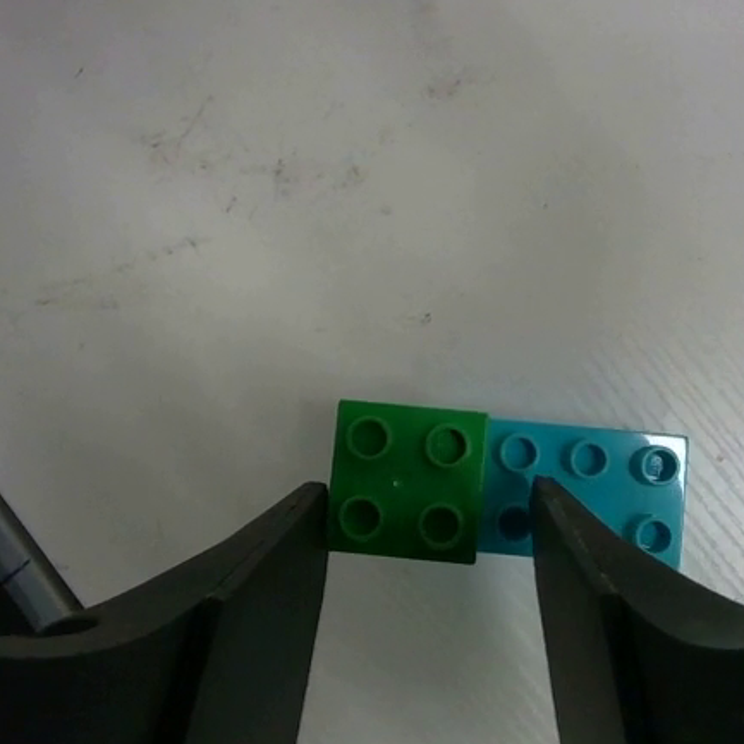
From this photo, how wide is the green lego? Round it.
3 cm
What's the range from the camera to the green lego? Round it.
14 cm
